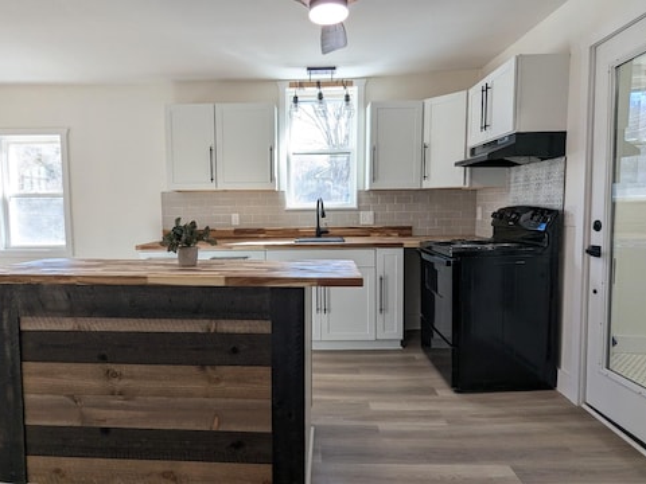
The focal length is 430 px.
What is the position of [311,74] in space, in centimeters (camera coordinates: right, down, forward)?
(-11, -156, 399)

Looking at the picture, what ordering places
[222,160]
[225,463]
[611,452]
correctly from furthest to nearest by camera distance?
1. [222,160]
2. [611,452]
3. [225,463]

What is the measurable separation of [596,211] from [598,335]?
0.71 metres

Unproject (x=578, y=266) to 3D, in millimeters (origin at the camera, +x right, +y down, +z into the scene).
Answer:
(1537, 151, 2694)

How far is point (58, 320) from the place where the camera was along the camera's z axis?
178cm

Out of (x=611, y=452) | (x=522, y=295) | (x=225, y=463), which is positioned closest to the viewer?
(x=225, y=463)

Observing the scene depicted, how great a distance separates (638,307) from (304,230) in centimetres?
269

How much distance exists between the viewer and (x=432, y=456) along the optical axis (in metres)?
2.17

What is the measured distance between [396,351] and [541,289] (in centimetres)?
131

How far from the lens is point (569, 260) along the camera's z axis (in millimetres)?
2790

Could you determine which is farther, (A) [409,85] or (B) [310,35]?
(A) [409,85]

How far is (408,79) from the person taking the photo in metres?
4.20

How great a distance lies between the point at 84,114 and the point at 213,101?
52.2 inches

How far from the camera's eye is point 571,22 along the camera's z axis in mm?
2762

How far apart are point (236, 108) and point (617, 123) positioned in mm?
2861

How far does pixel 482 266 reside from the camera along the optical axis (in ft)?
9.35

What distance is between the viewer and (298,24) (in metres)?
2.96

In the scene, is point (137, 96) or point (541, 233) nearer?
point (541, 233)

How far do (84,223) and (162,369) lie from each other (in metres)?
3.14

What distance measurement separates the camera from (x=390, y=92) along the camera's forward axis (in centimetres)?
421

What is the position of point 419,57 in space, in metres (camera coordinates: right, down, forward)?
(0.81, -1.57, 3.71)

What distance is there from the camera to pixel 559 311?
9.55 feet
